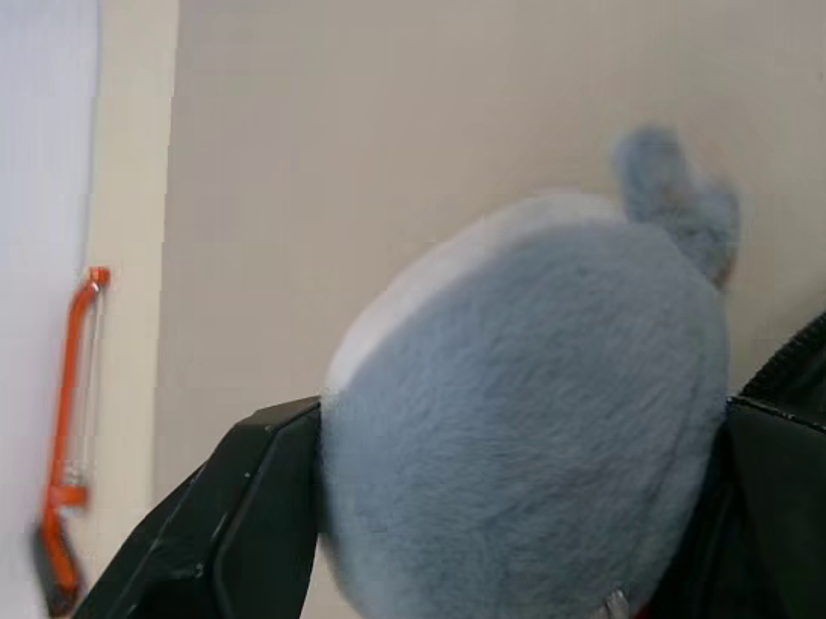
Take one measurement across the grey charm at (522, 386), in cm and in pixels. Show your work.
Real span ≈ 6.2 cm
Edges: (333, 359), (720, 416)
Span in pixels = √((720 − 333)² + (416 − 359)²) = 391 px
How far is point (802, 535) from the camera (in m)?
0.08
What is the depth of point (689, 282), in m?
0.09
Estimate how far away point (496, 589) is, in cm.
8.3
